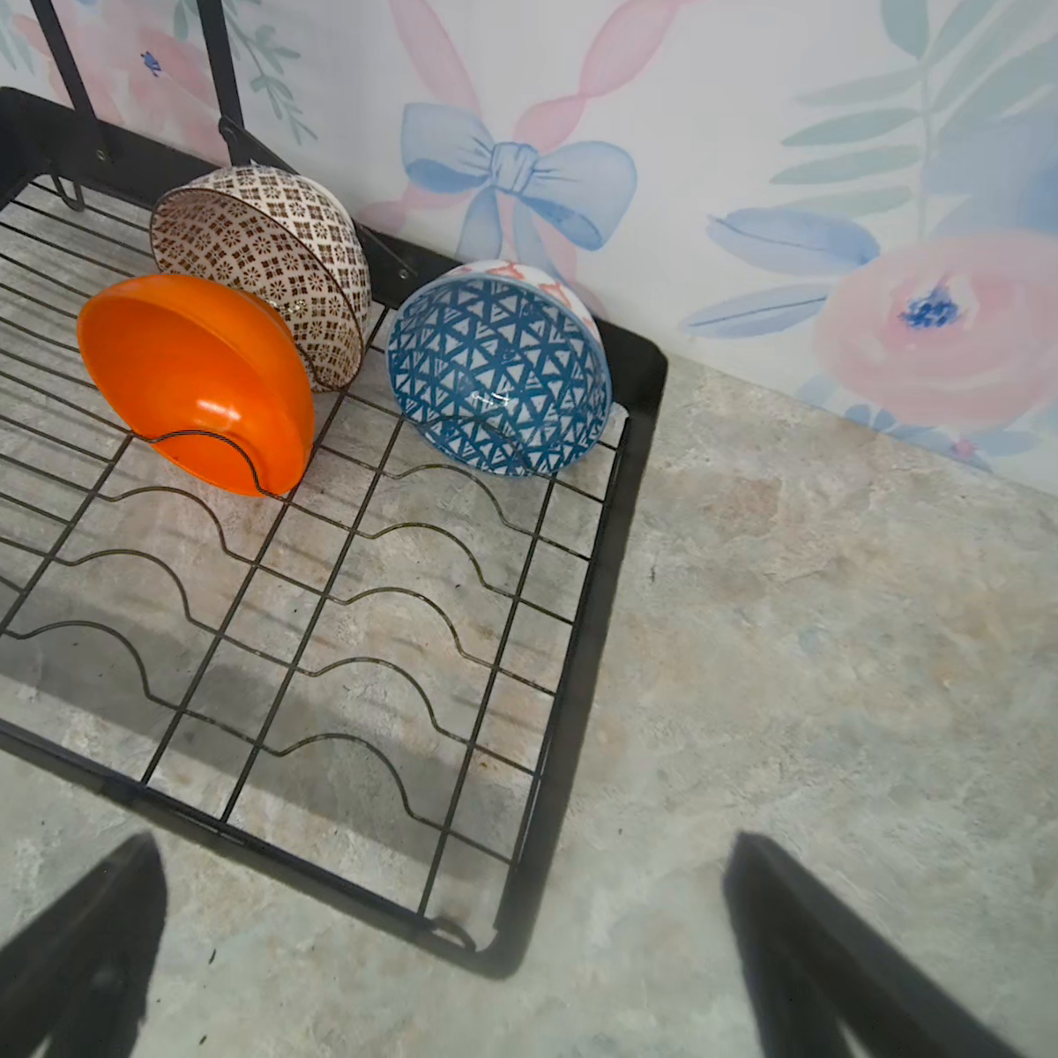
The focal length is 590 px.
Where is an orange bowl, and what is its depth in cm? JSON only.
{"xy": [189, 354], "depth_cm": 28.7}
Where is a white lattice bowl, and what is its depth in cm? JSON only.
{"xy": [255, 229], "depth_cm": 25.7}
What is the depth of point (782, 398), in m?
0.407
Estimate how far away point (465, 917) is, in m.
0.266
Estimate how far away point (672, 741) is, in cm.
30.7
